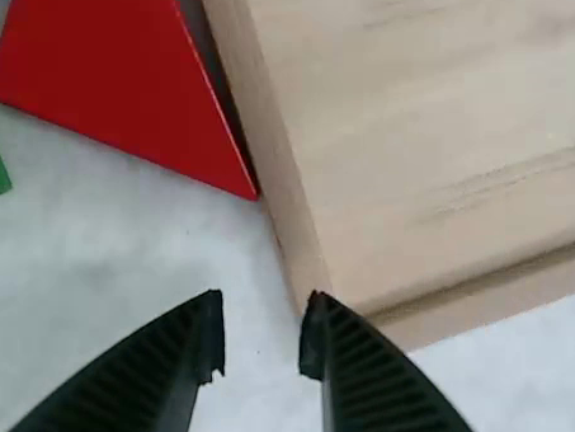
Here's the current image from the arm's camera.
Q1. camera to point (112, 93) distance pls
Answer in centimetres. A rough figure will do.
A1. About 14cm.

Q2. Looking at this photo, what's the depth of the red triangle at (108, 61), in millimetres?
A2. About 134mm.

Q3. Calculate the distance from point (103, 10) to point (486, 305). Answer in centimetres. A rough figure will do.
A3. About 13cm.

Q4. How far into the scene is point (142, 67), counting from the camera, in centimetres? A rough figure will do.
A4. About 14cm.

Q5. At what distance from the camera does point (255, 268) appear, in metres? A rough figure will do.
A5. About 0.16m.

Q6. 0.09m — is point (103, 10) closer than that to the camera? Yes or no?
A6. No.

